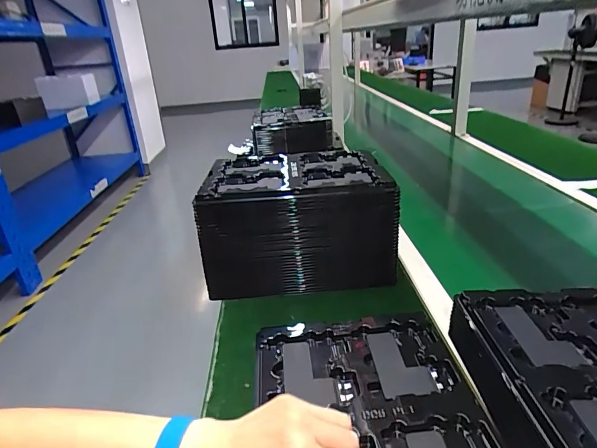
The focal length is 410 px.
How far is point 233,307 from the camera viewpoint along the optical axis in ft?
2.014

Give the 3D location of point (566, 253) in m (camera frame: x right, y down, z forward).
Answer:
(0.479, 0.052, 0.729)

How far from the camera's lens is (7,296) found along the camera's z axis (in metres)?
2.153

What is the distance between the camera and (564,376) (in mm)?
373

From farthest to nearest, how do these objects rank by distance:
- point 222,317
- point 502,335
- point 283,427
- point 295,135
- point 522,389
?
point 295,135 → point 222,317 → point 502,335 → point 522,389 → point 283,427

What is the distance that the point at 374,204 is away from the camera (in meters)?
0.588

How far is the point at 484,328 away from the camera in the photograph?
43.8 cm

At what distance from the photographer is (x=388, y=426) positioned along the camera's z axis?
372 mm

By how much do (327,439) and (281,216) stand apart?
332 mm

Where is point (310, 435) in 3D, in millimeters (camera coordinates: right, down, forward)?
(9, 159, 307)

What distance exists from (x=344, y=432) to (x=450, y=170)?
122.9 cm

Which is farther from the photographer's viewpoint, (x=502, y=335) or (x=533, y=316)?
(x=533, y=316)

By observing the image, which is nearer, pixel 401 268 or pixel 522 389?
pixel 522 389

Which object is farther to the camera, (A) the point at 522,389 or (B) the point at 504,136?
(B) the point at 504,136

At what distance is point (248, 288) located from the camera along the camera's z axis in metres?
0.642

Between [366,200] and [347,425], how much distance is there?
13.08 inches

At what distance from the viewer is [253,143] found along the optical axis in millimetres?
1099

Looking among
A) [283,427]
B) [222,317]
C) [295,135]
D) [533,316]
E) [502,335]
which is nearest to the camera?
[283,427]

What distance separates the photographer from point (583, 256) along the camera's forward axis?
712 mm

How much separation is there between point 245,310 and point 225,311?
32 mm

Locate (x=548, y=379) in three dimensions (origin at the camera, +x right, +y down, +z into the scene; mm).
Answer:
(227, 141, 371)

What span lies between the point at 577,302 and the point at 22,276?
2.489 metres

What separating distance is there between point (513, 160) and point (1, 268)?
2.466 m
